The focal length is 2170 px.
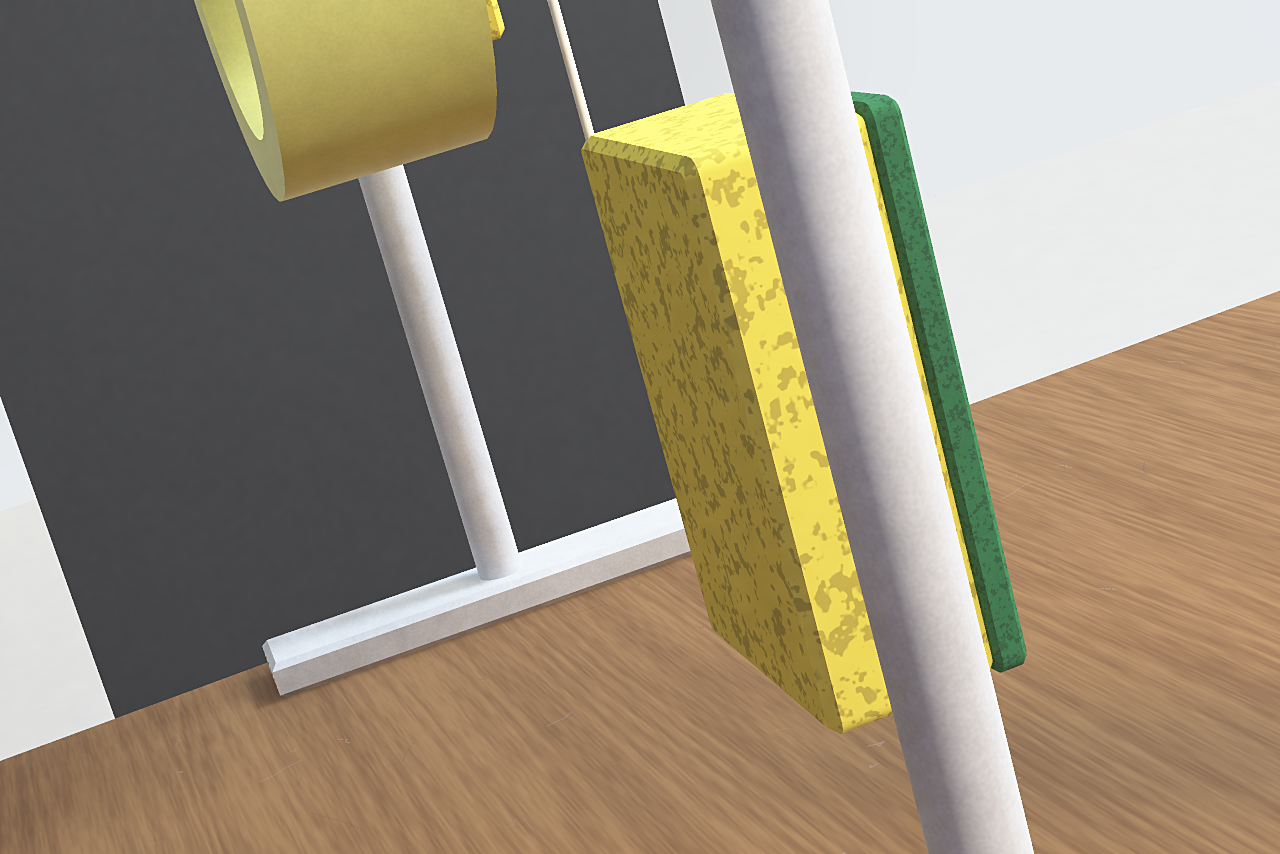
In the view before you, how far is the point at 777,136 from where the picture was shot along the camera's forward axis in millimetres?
274

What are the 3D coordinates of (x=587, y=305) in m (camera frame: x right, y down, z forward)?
(-0.037, -0.086, 1.536)

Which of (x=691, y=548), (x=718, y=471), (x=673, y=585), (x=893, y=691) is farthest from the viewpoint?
(x=673, y=585)

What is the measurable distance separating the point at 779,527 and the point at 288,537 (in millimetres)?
1174

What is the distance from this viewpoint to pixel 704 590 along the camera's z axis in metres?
0.415

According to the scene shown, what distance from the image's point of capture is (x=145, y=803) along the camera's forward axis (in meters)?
0.628

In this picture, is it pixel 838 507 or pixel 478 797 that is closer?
pixel 838 507

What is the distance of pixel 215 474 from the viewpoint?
4.824ft

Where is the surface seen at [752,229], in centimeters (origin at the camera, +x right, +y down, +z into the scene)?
(1.8, -3.1, 34.0)

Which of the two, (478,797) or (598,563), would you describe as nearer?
(478,797)

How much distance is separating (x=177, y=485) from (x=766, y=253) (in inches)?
46.15

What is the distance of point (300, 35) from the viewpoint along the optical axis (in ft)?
1.425

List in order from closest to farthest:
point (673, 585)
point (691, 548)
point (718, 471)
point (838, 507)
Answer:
point (838, 507) → point (718, 471) → point (691, 548) → point (673, 585)

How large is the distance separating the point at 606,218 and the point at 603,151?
1.6 centimetres

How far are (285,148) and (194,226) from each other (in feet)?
3.330

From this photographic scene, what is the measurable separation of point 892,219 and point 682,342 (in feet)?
0.147

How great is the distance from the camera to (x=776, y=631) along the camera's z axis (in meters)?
0.373

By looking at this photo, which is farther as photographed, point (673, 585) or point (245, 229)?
point (245, 229)

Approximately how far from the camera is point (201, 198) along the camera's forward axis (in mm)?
1437

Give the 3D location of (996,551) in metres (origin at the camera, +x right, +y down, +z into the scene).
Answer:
(0.060, 0.021, 0.363)

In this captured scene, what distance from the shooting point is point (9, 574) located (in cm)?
386.0

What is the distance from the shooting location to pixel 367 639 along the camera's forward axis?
26.97 inches
